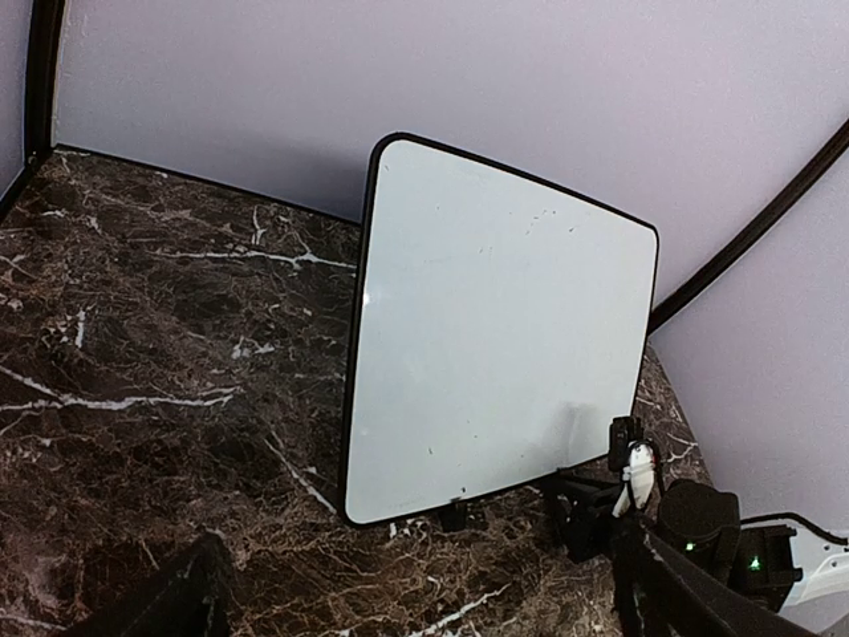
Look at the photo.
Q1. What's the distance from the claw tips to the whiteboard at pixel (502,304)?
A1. 30.1 cm

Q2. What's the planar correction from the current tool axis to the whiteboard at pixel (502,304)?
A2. 7.0 cm right and 5.4 cm down

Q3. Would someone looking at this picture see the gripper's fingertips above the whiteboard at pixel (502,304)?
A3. no

